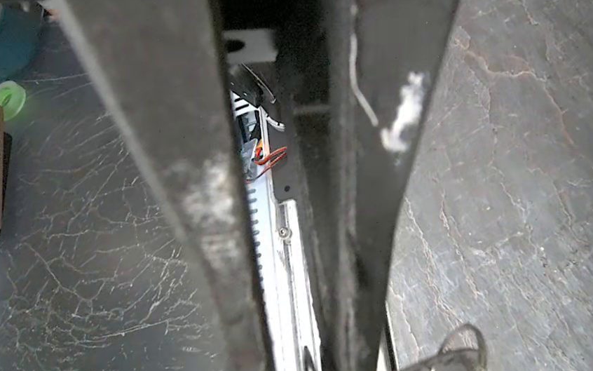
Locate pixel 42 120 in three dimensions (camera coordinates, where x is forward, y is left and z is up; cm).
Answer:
(63.4, 32.0, 7.7)

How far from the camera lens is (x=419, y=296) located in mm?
391

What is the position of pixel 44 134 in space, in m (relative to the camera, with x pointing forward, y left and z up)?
(0.625, 0.313, 0.059)

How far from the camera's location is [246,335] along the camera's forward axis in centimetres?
7.1

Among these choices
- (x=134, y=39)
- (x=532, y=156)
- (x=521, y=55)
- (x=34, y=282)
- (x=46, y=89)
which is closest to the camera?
(x=134, y=39)

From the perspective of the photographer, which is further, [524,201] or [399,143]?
[524,201]

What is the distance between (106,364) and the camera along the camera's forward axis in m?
0.479

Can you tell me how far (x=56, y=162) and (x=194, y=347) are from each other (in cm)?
29.7

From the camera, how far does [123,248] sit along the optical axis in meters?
0.520

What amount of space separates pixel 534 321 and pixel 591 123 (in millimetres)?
168

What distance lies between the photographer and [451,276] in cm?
38.6

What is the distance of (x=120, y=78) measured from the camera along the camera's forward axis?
6.1 centimetres

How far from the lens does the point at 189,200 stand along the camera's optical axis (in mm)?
67

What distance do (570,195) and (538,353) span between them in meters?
0.124

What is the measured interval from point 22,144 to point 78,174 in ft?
0.364

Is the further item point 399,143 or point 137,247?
point 137,247

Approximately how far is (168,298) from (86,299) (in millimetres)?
99

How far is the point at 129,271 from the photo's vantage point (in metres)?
0.507

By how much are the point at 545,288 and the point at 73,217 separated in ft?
1.622

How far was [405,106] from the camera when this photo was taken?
0.071 meters

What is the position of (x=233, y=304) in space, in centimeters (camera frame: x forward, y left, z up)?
(7.0, 0.9, -1.7)

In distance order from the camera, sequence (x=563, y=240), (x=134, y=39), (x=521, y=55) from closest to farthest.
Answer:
1. (x=134, y=39)
2. (x=563, y=240)
3. (x=521, y=55)

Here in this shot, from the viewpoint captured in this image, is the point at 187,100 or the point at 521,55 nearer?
the point at 187,100
